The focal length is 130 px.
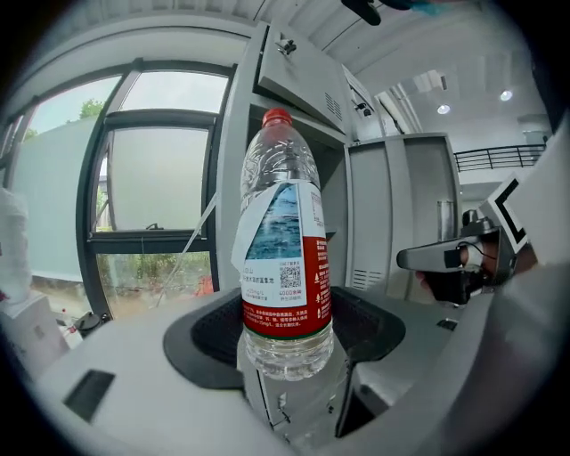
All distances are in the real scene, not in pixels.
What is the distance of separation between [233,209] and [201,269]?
879 mm

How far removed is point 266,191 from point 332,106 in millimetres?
359

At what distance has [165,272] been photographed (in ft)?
2.331

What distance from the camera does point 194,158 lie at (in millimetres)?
737

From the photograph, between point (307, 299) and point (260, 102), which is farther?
point (260, 102)

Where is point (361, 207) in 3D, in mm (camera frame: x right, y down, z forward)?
(184, -48, 301)

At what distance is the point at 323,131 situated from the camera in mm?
261

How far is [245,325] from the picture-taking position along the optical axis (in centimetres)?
9.4

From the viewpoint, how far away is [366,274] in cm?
29.5

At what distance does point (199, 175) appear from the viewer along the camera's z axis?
755 mm

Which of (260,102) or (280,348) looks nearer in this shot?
(280,348)

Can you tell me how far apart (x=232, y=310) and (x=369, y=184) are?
0.349 metres

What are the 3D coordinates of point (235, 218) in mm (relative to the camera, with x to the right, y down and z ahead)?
(-68, -11, 176)

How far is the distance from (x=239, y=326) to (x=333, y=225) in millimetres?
335

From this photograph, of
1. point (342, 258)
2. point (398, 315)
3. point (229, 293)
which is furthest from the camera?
point (342, 258)

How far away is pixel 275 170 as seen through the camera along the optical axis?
10.2 centimetres

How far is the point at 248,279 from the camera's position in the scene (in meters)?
0.093

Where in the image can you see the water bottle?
(283, 241)
